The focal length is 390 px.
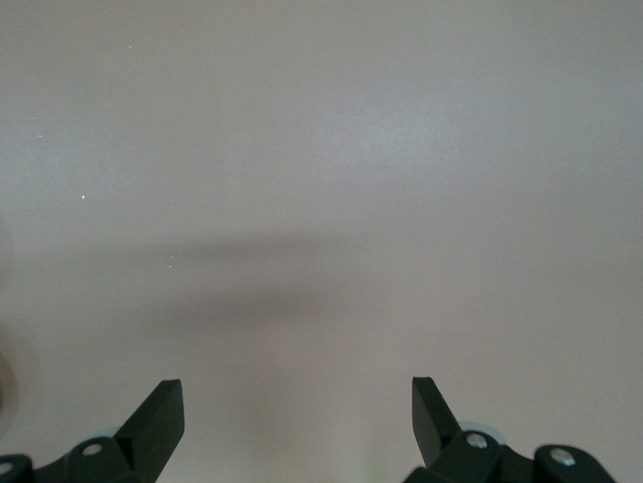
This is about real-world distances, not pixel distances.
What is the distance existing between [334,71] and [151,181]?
0.995ft

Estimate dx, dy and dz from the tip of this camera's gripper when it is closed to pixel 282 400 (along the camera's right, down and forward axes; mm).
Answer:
(-54, 190, 449)

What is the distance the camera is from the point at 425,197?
555 millimetres

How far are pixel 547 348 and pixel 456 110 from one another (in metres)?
0.382

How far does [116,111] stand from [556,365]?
0.753 metres

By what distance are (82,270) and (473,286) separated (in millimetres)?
589

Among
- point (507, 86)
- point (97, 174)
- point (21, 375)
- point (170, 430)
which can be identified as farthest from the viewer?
point (21, 375)

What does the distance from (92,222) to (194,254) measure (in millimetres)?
158

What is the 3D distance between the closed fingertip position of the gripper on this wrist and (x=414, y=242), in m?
0.431

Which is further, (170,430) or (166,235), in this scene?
(166,235)

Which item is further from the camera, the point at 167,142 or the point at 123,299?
the point at 123,299

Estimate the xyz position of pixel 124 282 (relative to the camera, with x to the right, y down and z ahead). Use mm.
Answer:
(-304, 59, 588)

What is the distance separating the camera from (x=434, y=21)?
51.7 cm

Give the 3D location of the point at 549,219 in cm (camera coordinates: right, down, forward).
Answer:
(32.4, -3.3, 55.6)

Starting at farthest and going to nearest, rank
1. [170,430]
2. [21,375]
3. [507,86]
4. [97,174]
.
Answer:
[21,375], [97,174], [507,86], [170,430]

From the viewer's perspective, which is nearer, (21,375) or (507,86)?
(507,86)

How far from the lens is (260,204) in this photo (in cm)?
56.3

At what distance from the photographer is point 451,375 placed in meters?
0.598

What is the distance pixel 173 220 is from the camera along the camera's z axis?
570 millimetres

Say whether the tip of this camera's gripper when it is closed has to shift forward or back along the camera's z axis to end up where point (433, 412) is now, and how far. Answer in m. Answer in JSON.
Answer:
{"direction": "back", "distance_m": 0.042}

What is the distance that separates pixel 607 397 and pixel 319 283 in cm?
48.1

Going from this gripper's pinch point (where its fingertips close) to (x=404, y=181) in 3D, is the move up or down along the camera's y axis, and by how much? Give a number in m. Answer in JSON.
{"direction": "up", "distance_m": 0.147}

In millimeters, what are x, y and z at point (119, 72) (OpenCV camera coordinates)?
(-287, -238, 539)

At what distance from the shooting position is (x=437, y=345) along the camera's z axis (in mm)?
591

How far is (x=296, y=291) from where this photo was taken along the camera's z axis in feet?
1.913

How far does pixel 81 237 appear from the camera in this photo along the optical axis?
578 mm

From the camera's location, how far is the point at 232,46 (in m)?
0.529
